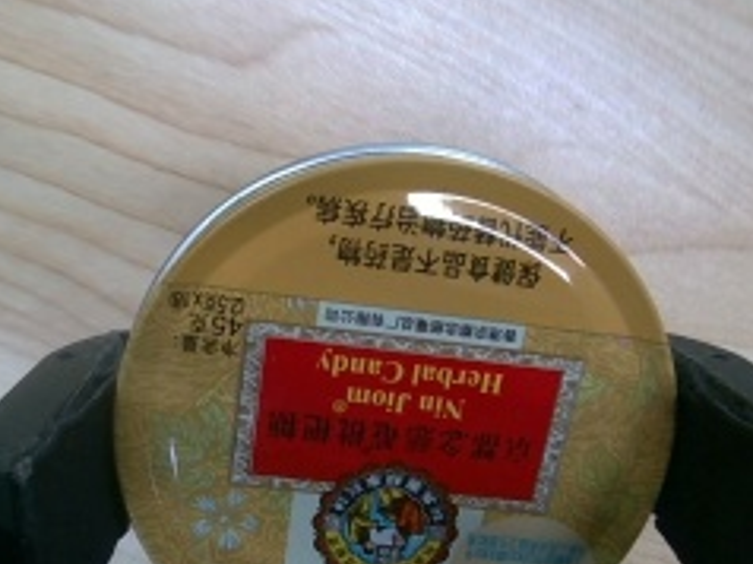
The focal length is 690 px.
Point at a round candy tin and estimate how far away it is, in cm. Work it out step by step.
Position in the image: (397, 407)
Edges: (118, 410), (672, 410)
Span in pixels = 672 - 118 = 554 px
Physical span ≈ 6.8 cm
Depth = focal length · physical span / span in pixels = 690 · 6.8 / 554 = 8.5 cm
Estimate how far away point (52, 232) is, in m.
0.14
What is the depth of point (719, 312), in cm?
14.7
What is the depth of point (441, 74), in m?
0.13
